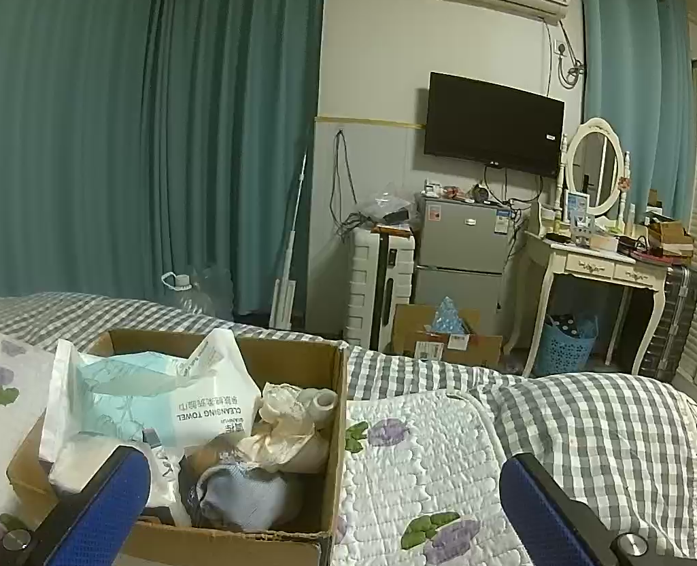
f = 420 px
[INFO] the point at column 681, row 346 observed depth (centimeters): 175
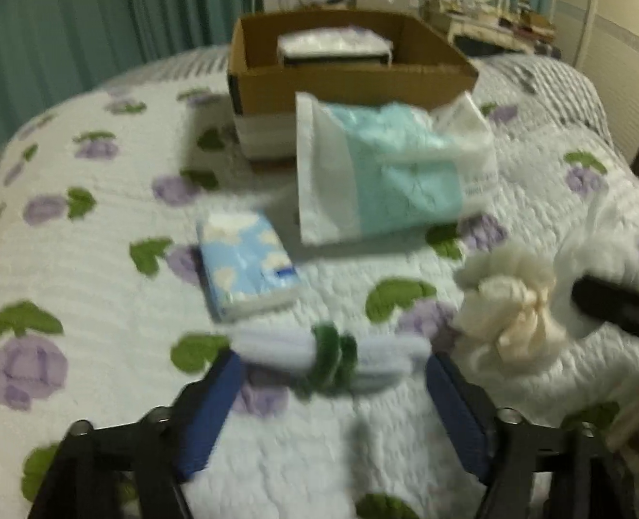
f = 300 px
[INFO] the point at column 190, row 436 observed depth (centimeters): 6
